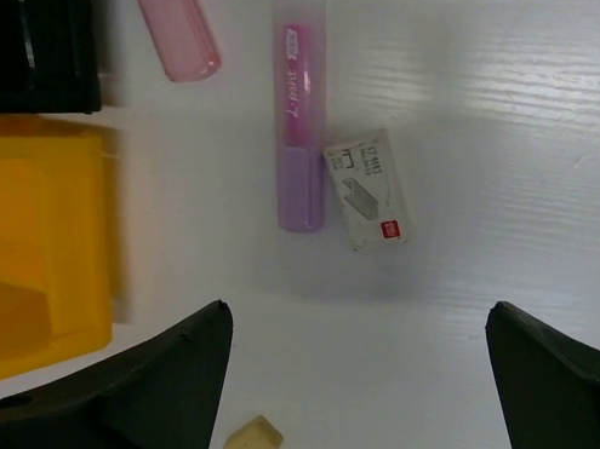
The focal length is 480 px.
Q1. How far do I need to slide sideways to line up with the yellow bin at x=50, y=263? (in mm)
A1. Left by 154 millimetres

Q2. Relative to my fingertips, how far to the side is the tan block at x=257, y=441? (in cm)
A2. Left by 6.6 centimetres

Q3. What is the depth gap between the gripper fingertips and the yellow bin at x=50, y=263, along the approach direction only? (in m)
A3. 0.066 metres

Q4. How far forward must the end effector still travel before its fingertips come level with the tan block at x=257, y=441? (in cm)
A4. 2.0 centimetres

